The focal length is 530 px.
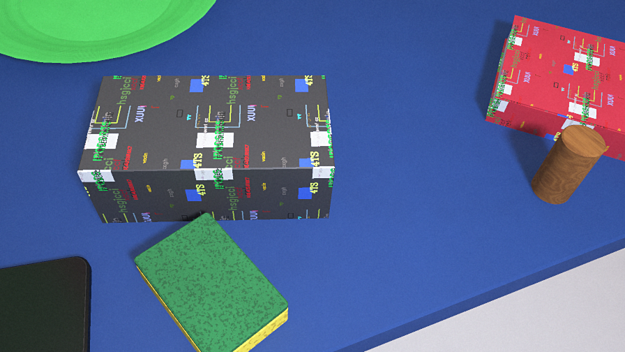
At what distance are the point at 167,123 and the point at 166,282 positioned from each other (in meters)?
0.105

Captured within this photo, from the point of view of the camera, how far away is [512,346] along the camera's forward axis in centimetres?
96.9

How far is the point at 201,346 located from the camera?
0.301m

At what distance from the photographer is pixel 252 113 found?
365mm

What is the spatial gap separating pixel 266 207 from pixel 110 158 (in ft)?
0.353

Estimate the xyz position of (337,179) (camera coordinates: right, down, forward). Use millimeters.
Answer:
(20, 3, 410)

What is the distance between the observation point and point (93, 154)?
337 mm

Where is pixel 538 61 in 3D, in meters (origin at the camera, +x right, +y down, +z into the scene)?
(0.198, -0.101, 0.464)

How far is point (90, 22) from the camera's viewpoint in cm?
50.5

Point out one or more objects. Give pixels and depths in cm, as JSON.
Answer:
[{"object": "cylinder", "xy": [568, 163], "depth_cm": 37.0}, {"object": "sponge", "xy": [212, 288], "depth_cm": 32.3}, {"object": "box", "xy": [209, 148], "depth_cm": 34.4}]

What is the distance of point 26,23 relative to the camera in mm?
498

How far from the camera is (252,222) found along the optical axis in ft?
1.255

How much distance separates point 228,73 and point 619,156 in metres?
0.338

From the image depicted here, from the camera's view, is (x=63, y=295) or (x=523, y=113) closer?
(x=63, y=295)

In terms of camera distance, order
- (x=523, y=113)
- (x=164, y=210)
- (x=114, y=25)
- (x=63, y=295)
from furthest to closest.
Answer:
(x=114, y=25)
(x=523, y=113)
(x=164, y=210)
(x=63, y=295)

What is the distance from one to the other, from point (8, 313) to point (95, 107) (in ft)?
0.465

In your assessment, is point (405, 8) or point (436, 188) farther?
point (405, 8)

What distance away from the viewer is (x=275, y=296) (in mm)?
322
